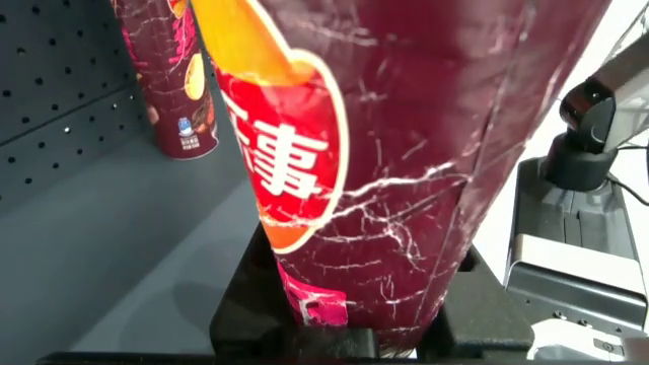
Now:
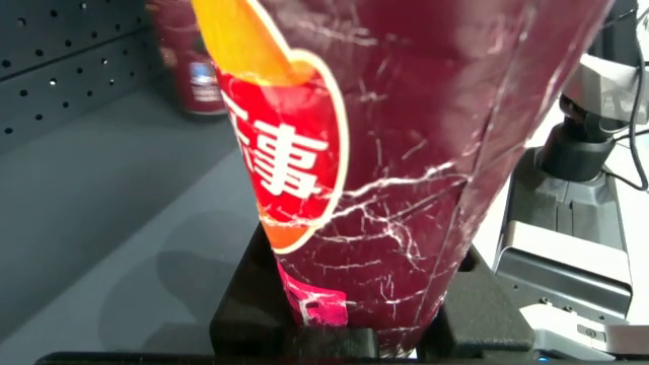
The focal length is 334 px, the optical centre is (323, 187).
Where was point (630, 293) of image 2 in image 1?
[645, 304]
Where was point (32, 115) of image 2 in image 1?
[50, 164]
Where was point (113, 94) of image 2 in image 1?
[123, 137]
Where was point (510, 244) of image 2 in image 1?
[519, 258]
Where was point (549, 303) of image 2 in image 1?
[563, 317]
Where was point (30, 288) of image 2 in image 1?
[52, 334]
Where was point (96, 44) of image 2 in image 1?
[106, 93]
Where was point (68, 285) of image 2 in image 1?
[87, 329]
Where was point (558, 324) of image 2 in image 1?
[573, 339]
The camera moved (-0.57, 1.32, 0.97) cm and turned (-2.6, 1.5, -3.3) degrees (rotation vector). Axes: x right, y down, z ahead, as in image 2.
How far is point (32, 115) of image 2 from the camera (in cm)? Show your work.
In image 1: (50, 164)
Lens distortion: small
Corrected for the turn = (50, 164) rotated by (2.6, -1.5, 3.3) degrees = (36, 132)
Disparity in y = 132 - 115 = 17 px
Pixels from centre = 132 - 187 = -55 px
Depth = (focal length · move down - pixels from centre · move ahead) / disparity = (334 · 1.32 - (-55) · 0.97) / 17 = (440.88 - (-53.35)) / 17 = 494.23 / 17 = 29.1 cm
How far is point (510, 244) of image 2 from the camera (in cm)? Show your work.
In image 1: (519, 258)
Lens distortion: small
Corrected for the turn = (519, 258) rotated by (2.6, -1.5, 3.3) degrees = (502, 252)
Disparity in x = 502 - 510 = -8 px, too small to triangulate
Depth by eye ≈ 43.4 cm
